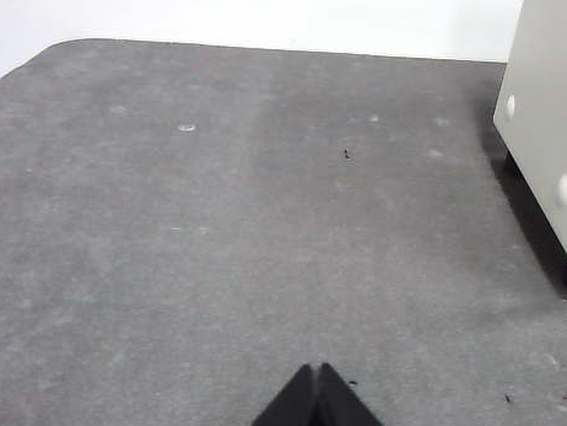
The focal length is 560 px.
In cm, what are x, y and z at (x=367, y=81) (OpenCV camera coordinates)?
(9.5, -14.8, 63.3)

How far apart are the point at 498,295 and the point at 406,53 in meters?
0.46

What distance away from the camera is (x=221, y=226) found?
379mm

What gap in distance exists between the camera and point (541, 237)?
375 millimetres

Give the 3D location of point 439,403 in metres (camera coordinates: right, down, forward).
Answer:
(0.074, 0.090, 0.255)

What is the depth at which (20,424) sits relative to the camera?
0.24 metres

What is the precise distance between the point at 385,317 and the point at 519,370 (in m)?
0.07

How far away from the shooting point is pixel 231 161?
460 mm

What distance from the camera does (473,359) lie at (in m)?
0.28

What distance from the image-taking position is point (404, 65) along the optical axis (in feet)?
2.25

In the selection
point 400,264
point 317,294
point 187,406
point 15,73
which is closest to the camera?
point 187,406

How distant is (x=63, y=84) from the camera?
596 mm

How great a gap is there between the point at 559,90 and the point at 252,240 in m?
0.21

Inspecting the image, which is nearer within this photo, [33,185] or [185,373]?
[185,373]

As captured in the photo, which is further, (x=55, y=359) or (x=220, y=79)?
(x=220, y=79)

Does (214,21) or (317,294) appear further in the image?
(214,21)

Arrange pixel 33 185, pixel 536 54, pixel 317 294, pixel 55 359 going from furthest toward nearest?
pixel 33 185 → pixel 536 54 → pixel 317 294 → pixel 55 359

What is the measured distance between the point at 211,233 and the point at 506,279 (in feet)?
0.62

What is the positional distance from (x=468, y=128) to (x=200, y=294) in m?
0.33

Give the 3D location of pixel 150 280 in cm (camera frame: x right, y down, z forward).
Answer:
(-7.7, 4.0, 32.9)

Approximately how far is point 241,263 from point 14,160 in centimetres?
22.3

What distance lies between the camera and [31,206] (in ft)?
1.29

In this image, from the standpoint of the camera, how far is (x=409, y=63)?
69.5 centimetres
